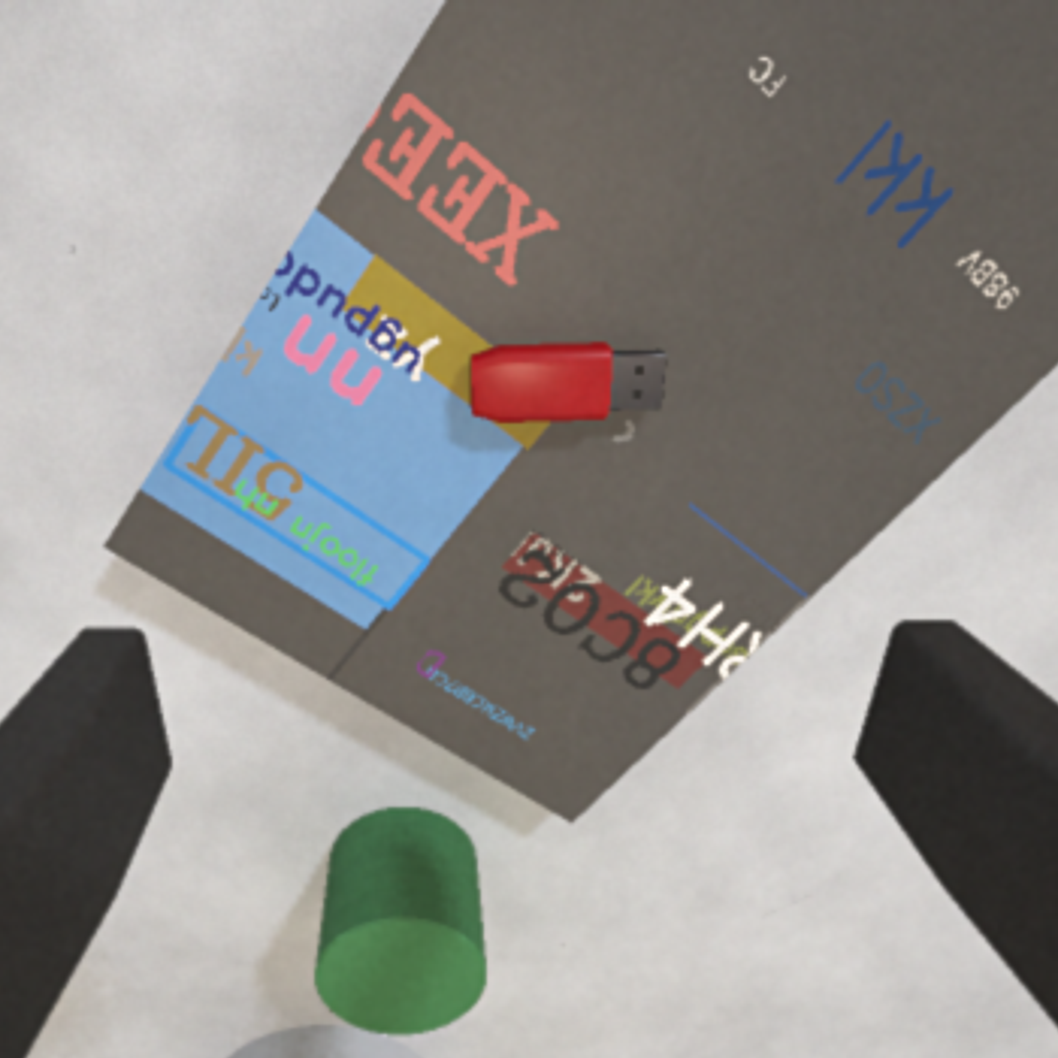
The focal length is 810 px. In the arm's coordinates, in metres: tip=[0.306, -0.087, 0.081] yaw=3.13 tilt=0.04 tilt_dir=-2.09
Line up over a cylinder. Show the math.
Cylinder: pixel (400, 923)
Where the gripper would land: (470, 462)
Offset right in the image: about -0.020 m
Offset up in the image: about -0.119 m
Image right, in the arm's axes = (cos(yaw), sin(yaw)) = (cos(3.13), sin(3.13)) = (-1.000, 0.012)
Image up, in the arm's axes = (-sin(yaw), cos(yaw)) = (-0.012, -1.000)
Move = offset right * image right + offset up * image up = -0.020 * (-1.000, 0.012) + (-0.119) * (-0.012, -1.000) = (0.021, 0.119) m
Goal = tip + move = (0.306, -0.087) + (0.021, 0.119) = (0.327, 0.032) m
Distance to move = sqrt(0.021^2 + 0.119^2) = 0.121 m
Already lined up (within 0.02 m)? 0.121 >= 0.02, so no
